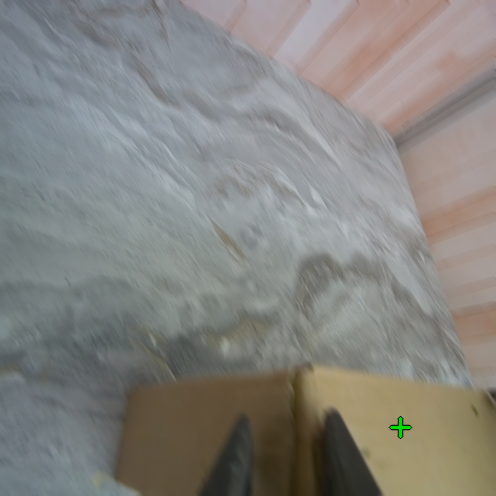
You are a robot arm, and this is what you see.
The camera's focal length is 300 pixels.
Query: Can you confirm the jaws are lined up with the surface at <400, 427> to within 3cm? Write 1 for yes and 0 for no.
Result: 0
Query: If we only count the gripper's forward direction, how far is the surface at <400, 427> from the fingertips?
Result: The surface at <400, 427> is 2.1cm ahead.
